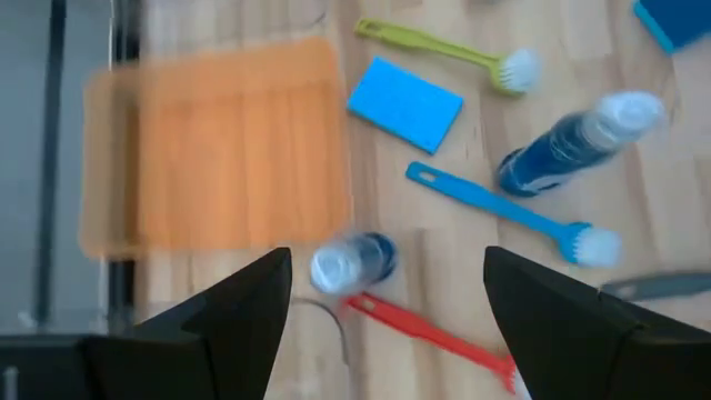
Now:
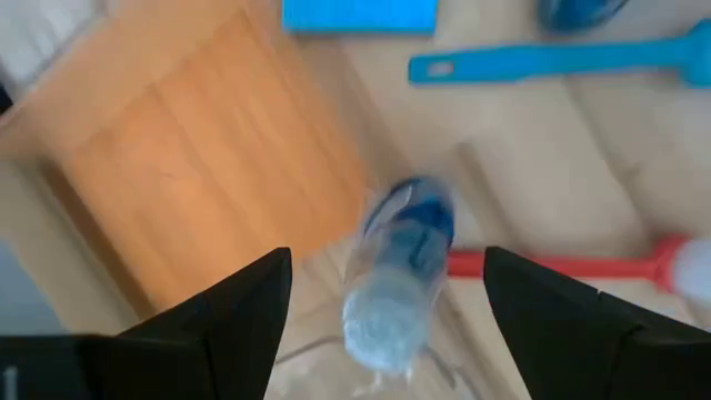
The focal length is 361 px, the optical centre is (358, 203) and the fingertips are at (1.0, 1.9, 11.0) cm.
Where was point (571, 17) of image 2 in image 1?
[510, 182]
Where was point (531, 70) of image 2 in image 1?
[480, 204]
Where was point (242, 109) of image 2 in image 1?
[291, 138]
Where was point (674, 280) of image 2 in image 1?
[514, 382]
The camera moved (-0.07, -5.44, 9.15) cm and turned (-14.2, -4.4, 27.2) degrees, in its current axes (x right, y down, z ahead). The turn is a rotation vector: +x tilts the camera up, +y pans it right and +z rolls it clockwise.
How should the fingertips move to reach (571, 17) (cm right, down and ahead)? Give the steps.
In image 1: (510, 182)
Lens distortion: small
Without the rotation = (510, 182) rotated by (14.2, 4.4, -27.2) degrees = (503, 6)
Shift in x = 503 - 571 = -68 px
Pixels from centre = 503 - 358 = 145 px
Depth = (focal length · move right - pixels from centre · move ahead) / shift = (361 · (-0.07) - 145 · 9.15) / (-68) = (-25.27 - 1326.75) / (-68) = -1352.02 / (-68) = 19.9 cm
Right of the camera ≈ 11.9 cm
Down from the camera ≈ -10.4 cm
From the fingertips = (right, down, depth) - fingertips = (11.9, -10.4, 19.9) - (1.0, 1.9, 11.0) = (10.9, -12.3, 8.9) cm
Between the fingers? no
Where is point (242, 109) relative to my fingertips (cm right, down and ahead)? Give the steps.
In image 1: (291, 138)
Lens distortion: small
Without the rotation = (291, 138) rotated by (14.2, 4.4, -27.2) degrees = (270, 79)
Shift in y = 79 - 109 = -30 px
Pixels from centre = 79 - 203 = -124 px
Depth = (focal length · move down - pixels from centre · move ahead) / shift = (361 · (-5.44) - (-124) · 9.15) / (-30) = (-1963.84 - (-1134.6)) / (-30) = -829.24 / (-30) = 27.6 cm
Right of the camera = (x - centre x) · depth / focal length = (242 - 358) · 27.6 / 361 = -8.9 cm
Down from the camera = (y - centre y) · depth / focal length = (109 - 203) · 27.6 / 361 = -7.2 cm
From the fingertips = (right, down, depth) - fingertips = (-8.9, -7.2, 27.6) - (1.0, 1.9, 11.0) = (-9.9, -9.1, 16.6) cm
Between the fingers? no
